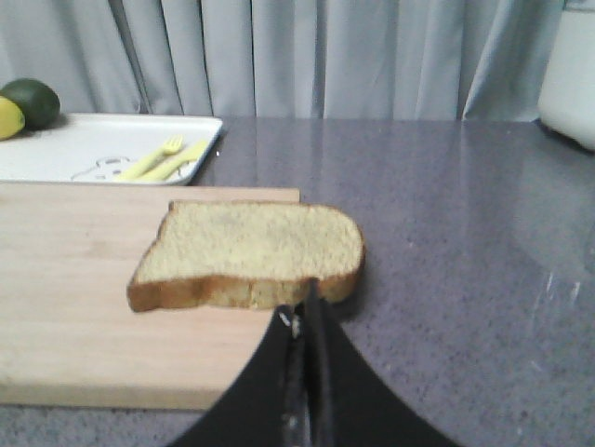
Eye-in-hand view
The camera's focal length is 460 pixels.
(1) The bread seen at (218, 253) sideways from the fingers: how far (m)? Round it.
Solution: Left 0.05 metres
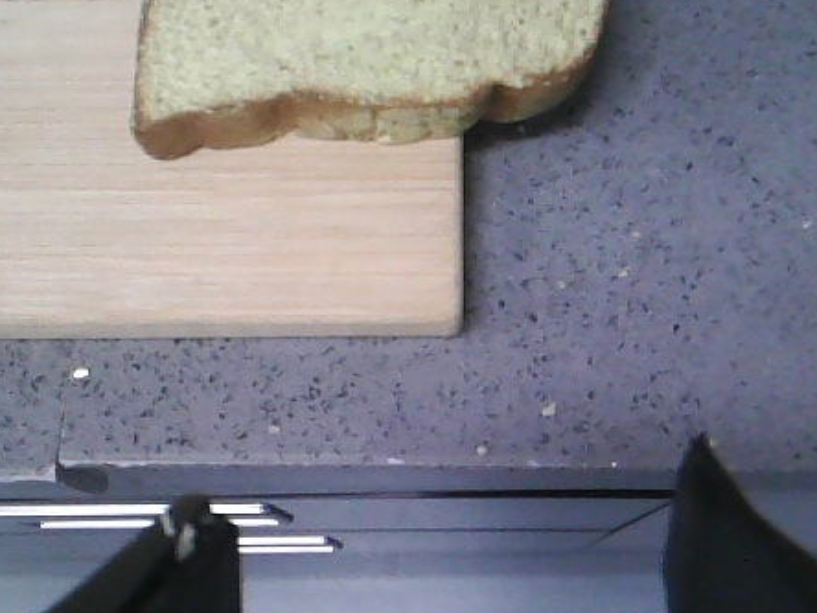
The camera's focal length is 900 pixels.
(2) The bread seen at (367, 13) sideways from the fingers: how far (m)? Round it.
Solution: Left 0.02 metres
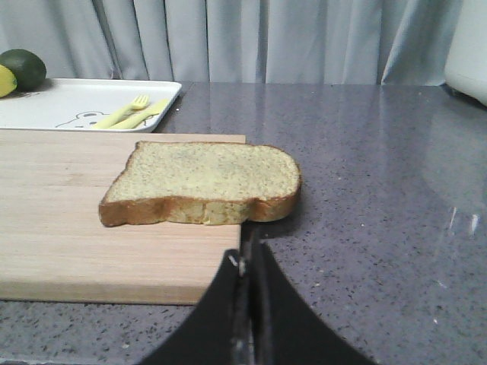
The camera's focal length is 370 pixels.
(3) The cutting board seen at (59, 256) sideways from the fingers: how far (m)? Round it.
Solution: Left 0.11 metres
